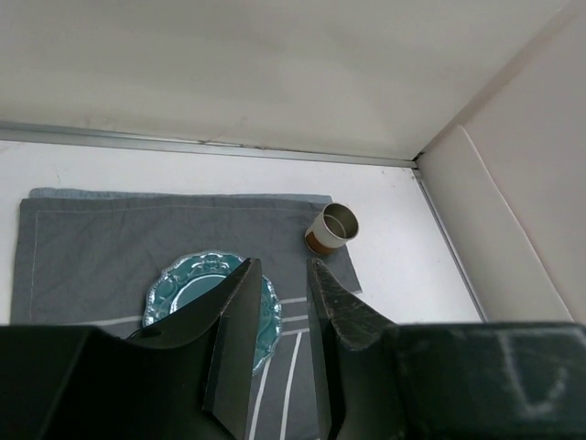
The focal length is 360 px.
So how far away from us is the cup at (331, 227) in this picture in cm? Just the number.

69

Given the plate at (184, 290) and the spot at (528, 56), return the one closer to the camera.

plate at (184, 290)

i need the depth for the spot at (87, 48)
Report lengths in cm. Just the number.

48

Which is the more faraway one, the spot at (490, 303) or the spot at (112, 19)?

spot at (490, 303)

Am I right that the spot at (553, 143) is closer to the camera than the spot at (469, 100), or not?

Yes

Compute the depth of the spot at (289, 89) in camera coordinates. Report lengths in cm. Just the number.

66

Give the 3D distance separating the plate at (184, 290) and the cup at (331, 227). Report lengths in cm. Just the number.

29

